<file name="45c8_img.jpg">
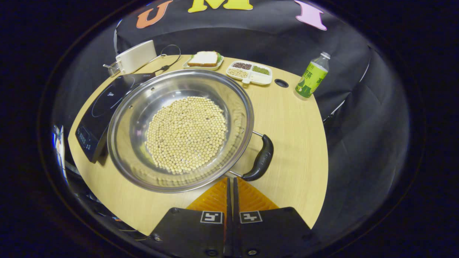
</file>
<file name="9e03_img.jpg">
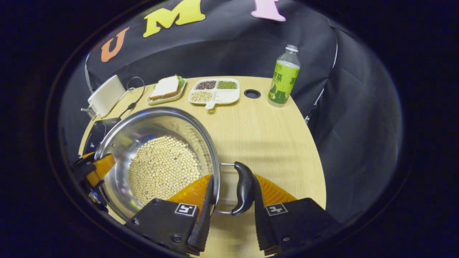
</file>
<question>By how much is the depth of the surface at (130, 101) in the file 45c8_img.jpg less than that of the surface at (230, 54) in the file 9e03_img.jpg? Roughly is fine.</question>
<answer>263 mm</answer>
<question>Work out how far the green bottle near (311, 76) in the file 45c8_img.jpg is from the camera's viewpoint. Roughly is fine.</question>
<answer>262 mm</answer>
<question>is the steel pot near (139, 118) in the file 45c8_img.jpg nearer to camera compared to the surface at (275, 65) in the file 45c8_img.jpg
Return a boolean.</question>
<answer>True</answer>
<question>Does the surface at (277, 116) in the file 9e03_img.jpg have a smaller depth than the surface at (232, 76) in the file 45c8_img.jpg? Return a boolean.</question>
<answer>True</answer>
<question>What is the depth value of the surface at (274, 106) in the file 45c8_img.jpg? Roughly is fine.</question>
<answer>316 mm</answer>
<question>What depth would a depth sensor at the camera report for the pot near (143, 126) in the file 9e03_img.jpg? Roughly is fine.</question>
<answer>204 mm</answer>
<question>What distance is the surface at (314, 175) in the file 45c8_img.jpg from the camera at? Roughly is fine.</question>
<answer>207 mm</answer>
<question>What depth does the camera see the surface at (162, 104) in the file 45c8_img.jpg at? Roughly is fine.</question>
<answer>244 mm</answer>
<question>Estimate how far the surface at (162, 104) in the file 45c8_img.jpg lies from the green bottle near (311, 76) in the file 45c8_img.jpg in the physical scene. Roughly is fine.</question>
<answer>417 mm</answer>
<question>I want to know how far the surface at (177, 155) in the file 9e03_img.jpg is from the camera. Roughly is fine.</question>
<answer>207 mm</answer>
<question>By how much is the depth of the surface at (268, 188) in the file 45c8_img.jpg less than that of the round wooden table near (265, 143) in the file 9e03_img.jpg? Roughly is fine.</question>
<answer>57 mm</answer>
